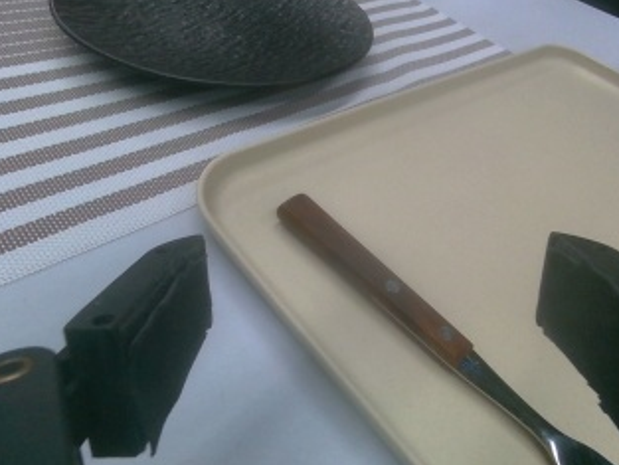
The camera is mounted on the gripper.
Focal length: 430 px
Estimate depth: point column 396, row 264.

Approximately 19 centimetres

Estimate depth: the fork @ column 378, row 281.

Approximately 17 centimetres

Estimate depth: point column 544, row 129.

Approximately 29 centimetres

